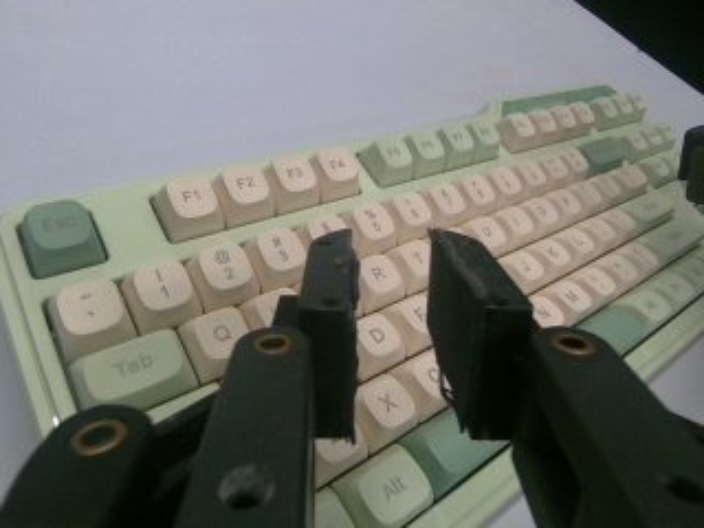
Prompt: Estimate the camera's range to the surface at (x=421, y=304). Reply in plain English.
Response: Roughly 160 millimetres.

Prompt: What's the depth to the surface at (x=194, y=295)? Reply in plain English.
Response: 134 millimetres or so.

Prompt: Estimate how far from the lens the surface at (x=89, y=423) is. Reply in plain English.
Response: It's 59 millimetres away.

